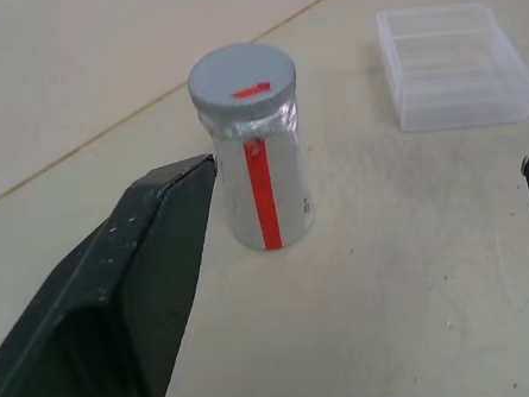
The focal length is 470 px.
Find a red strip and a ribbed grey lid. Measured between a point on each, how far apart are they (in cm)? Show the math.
Red strip: at (257, 159), depth ≈ 21.6 cm
Ribbed grey lid: at (240, 82), depth ≈ 20.2 cm
Difference across the image ≈ 3.4 cm
Depth difference = 21.6 - 20.2 = 1.4 cm
Straight-line distance = √(difference across the image² + depth difference²) = √(3.4² + 1.4²) = 3.7 cm
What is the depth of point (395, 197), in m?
0.279
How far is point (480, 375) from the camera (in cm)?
20.4
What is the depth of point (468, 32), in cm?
39.2
